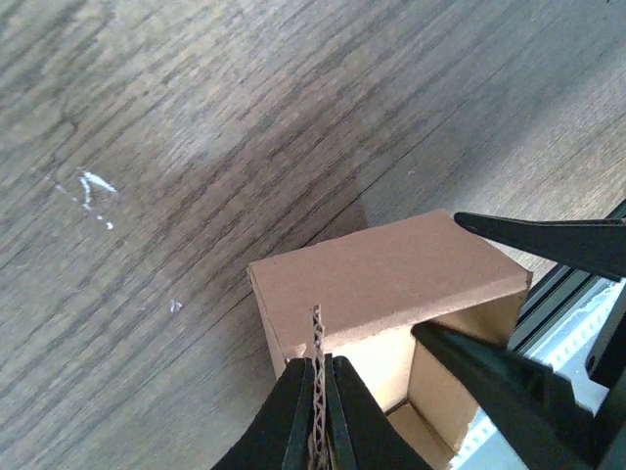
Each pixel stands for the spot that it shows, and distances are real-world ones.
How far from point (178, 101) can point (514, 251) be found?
23.7cm

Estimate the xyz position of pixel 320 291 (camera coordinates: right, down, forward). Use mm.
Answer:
(1, 19, 135)

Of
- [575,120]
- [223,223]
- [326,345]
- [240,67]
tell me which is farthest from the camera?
[575,120]

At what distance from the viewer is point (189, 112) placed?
14.4 centimetres

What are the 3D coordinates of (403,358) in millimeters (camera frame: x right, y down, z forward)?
(52, 72, 230)

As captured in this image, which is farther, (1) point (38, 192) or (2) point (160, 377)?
(2) point (160, 377)

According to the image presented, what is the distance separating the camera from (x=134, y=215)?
15.1 cm

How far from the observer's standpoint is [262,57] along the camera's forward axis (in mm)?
147

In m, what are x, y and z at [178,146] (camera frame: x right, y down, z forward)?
(-0.053, -0.035, 0.147)

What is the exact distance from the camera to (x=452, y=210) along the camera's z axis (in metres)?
0.23

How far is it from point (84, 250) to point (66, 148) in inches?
1.55

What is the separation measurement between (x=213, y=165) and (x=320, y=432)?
114 millimetres

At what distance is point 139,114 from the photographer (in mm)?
137

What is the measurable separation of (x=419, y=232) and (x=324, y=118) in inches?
2.52

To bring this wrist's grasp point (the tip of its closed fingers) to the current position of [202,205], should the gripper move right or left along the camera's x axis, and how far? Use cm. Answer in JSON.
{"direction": "left", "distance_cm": 4.8}

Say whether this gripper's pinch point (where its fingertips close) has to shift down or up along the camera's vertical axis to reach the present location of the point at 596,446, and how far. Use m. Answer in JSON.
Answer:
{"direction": "down", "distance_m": 0.036}

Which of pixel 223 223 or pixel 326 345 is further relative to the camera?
pixel 223 223

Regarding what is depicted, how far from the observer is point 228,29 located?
5.44 inches

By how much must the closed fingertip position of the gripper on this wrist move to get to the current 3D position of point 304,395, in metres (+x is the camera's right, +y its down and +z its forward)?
(-0.003, -0.005, -0.023)

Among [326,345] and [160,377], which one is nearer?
[326,345]

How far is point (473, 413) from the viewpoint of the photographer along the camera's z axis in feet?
0.64

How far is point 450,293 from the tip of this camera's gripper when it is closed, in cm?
5.7

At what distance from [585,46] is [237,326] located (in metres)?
0.25

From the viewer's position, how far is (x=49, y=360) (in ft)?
0.52

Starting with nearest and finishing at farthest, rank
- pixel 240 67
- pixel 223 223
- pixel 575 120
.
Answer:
pixel 240 67 → pixel 223 223 → pixel 575 120

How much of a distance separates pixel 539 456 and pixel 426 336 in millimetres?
58

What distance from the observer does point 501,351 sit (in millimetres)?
171
